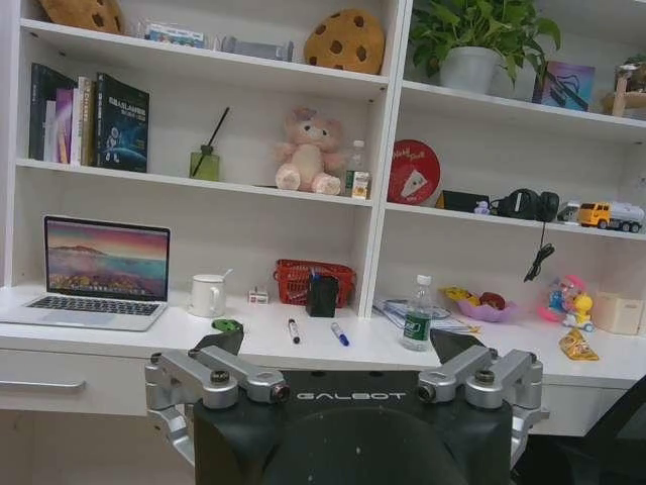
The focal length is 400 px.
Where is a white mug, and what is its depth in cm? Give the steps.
Location: (207, 295)
Edge pixels: (207, 275), (207, 316)
Apparent size = 316 − 275 = 41 px
Actual size ≈ 10.3 cm
Distance = focal length × actual size / apparent size = 400 × 10.3 / 41 = 100.5 cm
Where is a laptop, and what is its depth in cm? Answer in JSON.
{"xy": [106, 268], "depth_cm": 99.4}
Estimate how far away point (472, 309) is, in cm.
128.4
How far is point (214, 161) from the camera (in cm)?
125.1
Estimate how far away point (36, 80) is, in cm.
103.7
